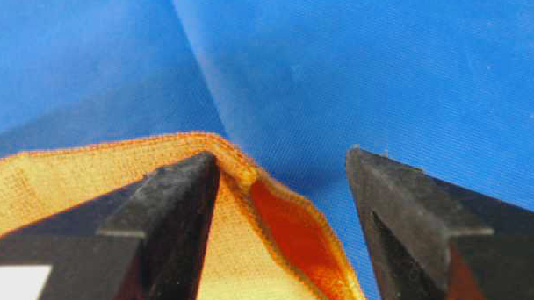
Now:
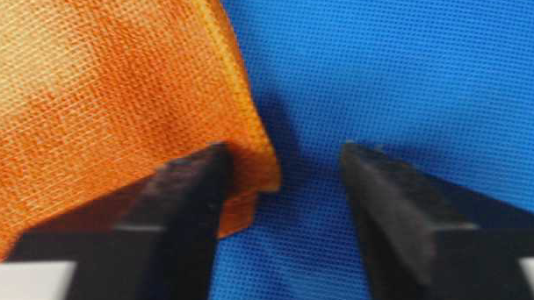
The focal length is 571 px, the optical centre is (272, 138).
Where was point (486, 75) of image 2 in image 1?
out of view
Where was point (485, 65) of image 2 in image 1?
out of view
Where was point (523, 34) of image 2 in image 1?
out of view
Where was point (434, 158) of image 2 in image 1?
out of view
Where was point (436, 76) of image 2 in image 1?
out of view
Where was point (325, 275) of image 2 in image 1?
out of view
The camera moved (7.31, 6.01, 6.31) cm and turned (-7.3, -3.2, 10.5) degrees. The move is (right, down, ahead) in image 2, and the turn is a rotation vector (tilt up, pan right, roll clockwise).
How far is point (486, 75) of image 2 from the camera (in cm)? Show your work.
Match in image 1: out of view, so can't triangulate
Depth ≈ 17.2 cm
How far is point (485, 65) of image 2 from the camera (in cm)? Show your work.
Match in image 1: out of view, so can't triangulate
Depth ≈ 17.3 cm
